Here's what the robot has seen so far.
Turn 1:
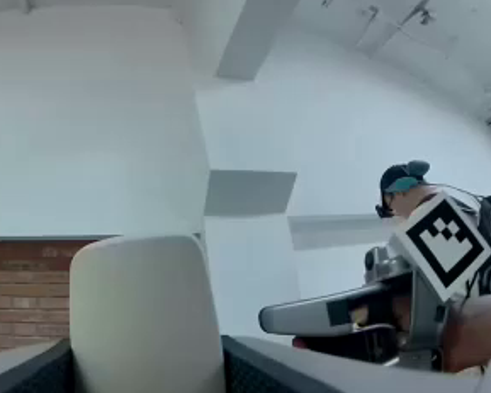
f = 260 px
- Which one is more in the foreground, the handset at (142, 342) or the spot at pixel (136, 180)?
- the handset at (142, 342)
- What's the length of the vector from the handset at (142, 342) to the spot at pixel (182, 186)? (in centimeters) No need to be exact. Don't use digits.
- one hundred eleven centimetres
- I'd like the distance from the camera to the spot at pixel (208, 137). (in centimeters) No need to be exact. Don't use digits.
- one hundred five centimetres
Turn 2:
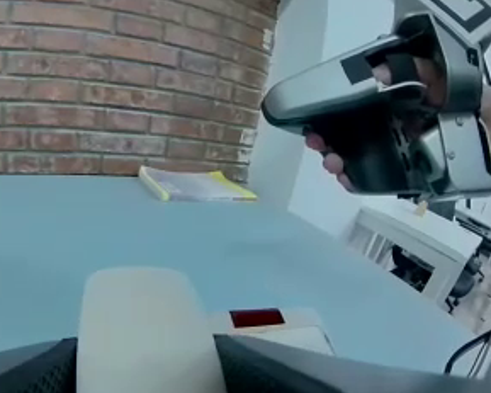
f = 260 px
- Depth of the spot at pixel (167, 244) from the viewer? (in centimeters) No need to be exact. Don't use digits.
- thirty-seven centimetres
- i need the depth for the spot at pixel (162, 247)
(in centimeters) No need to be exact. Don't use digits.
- thirty-five centimetres
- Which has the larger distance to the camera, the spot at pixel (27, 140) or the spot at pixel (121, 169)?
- the spot at pixel (121, 169)
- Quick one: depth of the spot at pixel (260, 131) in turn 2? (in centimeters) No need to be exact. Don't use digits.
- eighty-five centimetres
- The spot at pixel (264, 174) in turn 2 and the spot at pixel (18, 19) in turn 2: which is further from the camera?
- the spot at pixel (264, 174) in turn 2
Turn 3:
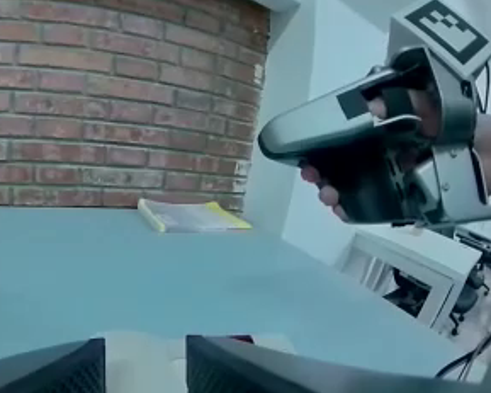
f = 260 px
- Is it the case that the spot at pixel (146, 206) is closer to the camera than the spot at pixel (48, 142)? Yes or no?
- no
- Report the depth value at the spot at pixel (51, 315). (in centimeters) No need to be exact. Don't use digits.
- twenty-two centimetres
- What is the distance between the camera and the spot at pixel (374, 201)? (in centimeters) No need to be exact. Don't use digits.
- twenty-two centimetres
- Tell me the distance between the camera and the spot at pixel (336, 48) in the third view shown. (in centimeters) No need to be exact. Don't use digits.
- seventy-six centimetres
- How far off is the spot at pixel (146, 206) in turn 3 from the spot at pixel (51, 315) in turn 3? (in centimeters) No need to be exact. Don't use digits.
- forty-five centimetres
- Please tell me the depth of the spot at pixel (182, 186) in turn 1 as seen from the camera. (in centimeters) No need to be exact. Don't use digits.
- one hundred sixteen centimetres
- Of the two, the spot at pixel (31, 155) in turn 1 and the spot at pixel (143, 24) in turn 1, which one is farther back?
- the spot at pixel (143, 24) in turn 1
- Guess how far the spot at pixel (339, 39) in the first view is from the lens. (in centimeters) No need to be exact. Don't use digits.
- two hundred forty-three centimetres
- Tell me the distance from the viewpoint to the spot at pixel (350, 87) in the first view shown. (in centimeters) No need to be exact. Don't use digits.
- two hundred fourteen centimetres
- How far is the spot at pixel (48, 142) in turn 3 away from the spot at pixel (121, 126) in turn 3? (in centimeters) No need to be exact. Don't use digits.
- nineteen centimetres
